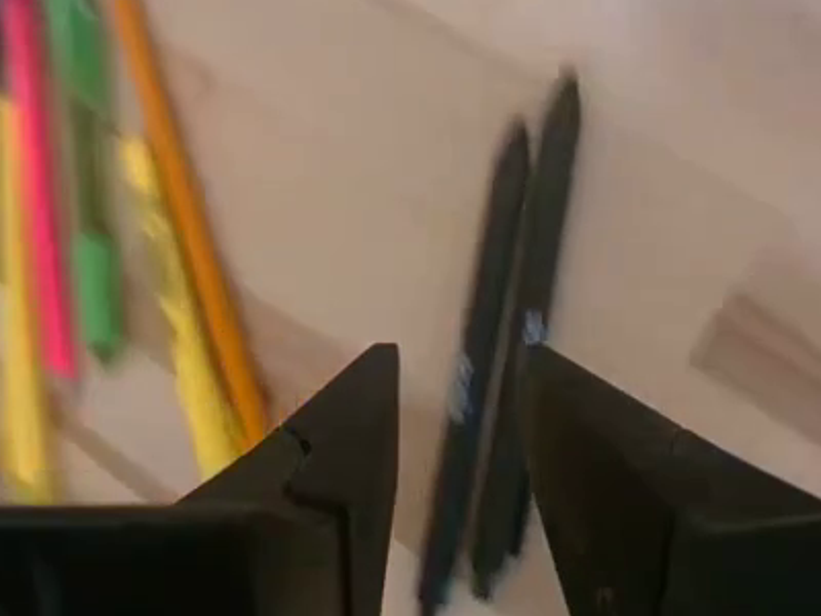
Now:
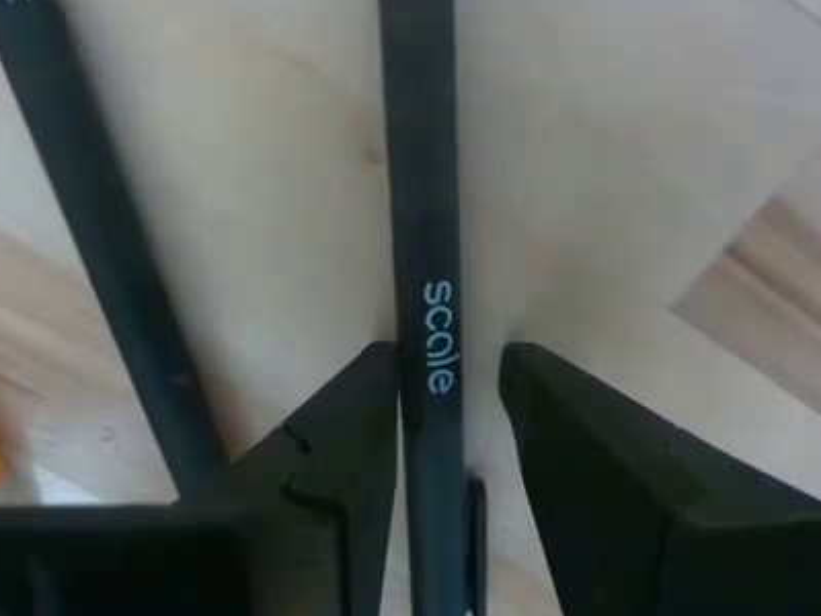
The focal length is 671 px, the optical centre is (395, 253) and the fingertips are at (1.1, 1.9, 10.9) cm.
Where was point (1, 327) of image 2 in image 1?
[293, 382]
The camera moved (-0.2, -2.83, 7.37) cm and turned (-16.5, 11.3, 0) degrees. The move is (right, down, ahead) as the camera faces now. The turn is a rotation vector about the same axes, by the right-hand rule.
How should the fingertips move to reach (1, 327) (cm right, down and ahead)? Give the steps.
Same point in image 1: (293, 382)
Lens distortion: small
With the camera's turn undone = (293, 382) rotated by (16.5, -11.3, 0) degrees = (153, 188)
Shift in x = 153 - 1 = 152 px
Pixels from centre = 153 - 395 = -242 px
Depth = (focal length * move right - pixels from centre * move ahead) / shift = (671 * (-0.2) - (-242) * 7.37) / 152 = (-134.2 - (-1783.54)) / 152 = 1649.34 / 152 = 10.9 cm
Right of the camera = (x - centre x) * depth / focal length = (1 - 395) * 10.9 / 671 = -6.4 cm
Down from the camera = (y - centre y) * depth / focal length = (327 - 253) * 10.9 / 671 = 1.2 cm
From the fingertips = (right, down, depth) - fingertips = (-6.4, 1.2, 10.9) - (1.1, 1.9, 10.9) = (-7.5, -0.7, 0.0) cm
Between the fingers? no
